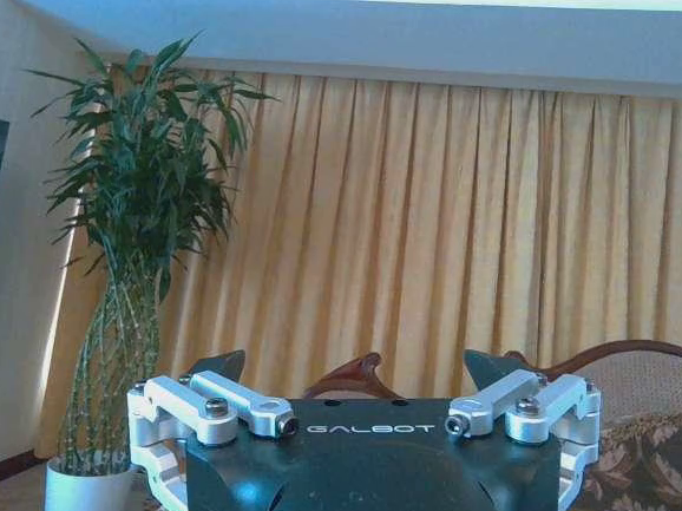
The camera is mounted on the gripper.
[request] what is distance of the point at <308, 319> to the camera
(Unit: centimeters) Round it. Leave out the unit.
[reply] 247
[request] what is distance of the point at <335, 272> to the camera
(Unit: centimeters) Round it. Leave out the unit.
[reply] 249
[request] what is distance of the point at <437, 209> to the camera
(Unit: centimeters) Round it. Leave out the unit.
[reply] 247
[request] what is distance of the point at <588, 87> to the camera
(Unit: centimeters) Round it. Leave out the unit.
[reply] 241
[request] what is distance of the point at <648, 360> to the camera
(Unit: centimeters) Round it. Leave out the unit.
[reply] 177
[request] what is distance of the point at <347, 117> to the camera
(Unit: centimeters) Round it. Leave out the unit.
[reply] 259
